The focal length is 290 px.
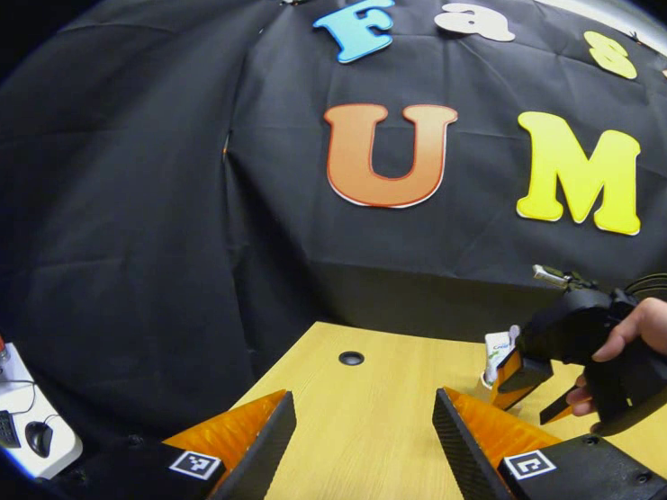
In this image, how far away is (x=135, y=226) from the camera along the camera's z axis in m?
0.551

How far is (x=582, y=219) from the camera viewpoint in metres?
0.500

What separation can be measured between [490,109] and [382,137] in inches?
11.17

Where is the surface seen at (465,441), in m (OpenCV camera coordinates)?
(0.047, 0.080, 0.075)

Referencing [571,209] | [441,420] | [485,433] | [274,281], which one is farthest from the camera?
[274,281]

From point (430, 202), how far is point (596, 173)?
451mm

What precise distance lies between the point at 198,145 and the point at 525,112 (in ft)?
2.646

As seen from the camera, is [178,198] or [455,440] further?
[178,198]

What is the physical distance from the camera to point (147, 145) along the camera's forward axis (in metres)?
0.534

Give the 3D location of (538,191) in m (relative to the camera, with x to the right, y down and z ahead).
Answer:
(0.468, -0.170, 0.537)

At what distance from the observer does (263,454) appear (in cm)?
8.4

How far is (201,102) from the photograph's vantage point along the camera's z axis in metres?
0.611

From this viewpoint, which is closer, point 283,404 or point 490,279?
point 283,404

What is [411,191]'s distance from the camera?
645 mm

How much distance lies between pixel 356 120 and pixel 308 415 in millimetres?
731

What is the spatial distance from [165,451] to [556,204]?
0.771 metres

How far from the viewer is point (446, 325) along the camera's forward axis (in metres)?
0.676

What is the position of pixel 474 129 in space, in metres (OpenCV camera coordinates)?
(0.320, -0.336, 0.572)

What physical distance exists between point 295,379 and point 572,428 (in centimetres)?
53.8

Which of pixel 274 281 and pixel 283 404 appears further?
pixel 274 281

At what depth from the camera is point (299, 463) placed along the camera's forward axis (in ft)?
0.950

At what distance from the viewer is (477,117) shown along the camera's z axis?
0.564 metres

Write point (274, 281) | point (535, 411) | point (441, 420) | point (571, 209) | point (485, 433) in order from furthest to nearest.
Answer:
point (274, 281)
point (571, 209)
point (535, 411)
point (441, 420)
point (485, 433)
